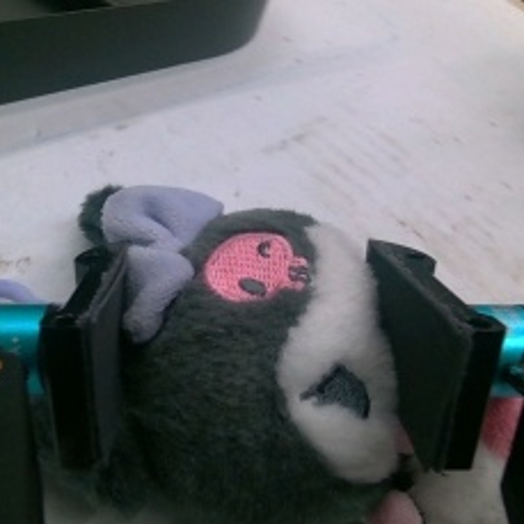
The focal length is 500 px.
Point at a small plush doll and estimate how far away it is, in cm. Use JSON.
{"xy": [262, 442], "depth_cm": 8.1}
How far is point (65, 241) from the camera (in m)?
0.139
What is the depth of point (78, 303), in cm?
7.8
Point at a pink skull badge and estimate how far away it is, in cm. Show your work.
Pixel: (255, 268)
Edges: (204, 267), (307, 267)
Size in the image = 307 - 204 = 103 px
True size ~ 2.0 cm
Distance from the camera = focal length * true size / size in the image = 500 * 2.0 / 103 = 9.7 cm
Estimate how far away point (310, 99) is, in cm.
22.7
